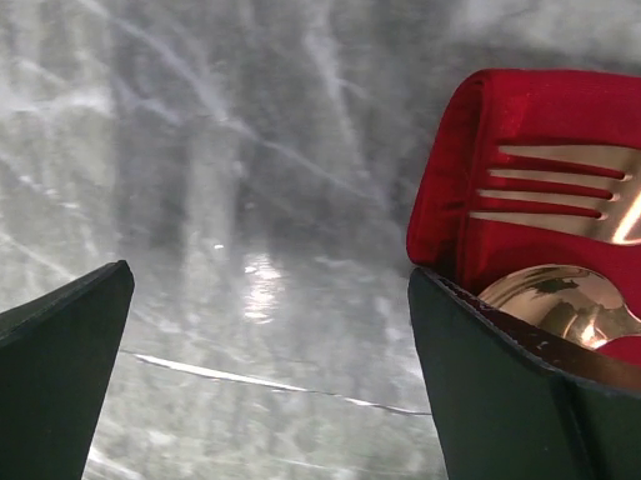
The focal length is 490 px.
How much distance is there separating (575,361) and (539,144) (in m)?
0.060

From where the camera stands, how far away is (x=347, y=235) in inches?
6.09

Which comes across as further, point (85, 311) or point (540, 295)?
point (540, 295)

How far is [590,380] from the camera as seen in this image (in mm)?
71

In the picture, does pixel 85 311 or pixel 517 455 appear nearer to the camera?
pixel 517 455

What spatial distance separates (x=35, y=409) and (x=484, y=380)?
8.7 cm

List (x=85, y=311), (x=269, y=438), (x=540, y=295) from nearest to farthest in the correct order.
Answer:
(x=85, y=311), (x=540, y=295), (x=269, y=438)

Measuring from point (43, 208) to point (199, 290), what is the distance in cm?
5.8

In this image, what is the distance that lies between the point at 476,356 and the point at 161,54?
0.370 feet

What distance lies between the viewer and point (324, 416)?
185mm

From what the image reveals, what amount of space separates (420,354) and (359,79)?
79 millimetres

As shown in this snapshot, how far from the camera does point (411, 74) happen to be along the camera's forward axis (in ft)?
0.440

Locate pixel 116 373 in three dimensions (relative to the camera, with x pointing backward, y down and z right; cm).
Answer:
(-18.2, 5.0, -7.7)

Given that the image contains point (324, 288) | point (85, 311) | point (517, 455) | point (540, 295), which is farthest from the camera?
point (324, 288)

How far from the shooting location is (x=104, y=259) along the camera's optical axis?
0.532 feet

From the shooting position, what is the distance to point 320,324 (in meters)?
0.168

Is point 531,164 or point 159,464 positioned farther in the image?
point 159,464

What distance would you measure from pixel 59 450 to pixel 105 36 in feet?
0.353

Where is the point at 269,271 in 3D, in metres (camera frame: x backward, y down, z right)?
(-0.161, 0.010, -0.017)

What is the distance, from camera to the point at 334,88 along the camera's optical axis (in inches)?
5.37

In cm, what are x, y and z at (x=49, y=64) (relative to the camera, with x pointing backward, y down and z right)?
(-13.6, -5.2, -8.0)

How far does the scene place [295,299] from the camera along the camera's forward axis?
16.5 cm

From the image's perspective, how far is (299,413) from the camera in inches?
7.28
